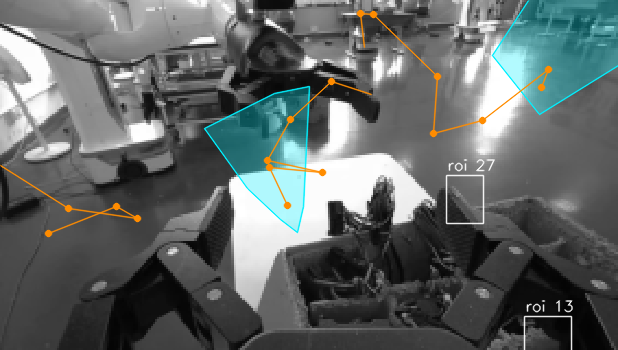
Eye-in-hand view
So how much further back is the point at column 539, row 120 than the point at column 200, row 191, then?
0.77 m
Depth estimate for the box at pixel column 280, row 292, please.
0.36 m
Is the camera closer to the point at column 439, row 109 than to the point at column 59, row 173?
nope
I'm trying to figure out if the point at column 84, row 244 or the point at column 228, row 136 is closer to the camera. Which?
the point at column 84, row 244
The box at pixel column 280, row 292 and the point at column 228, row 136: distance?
2.42 m
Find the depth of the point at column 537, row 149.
2.38 m
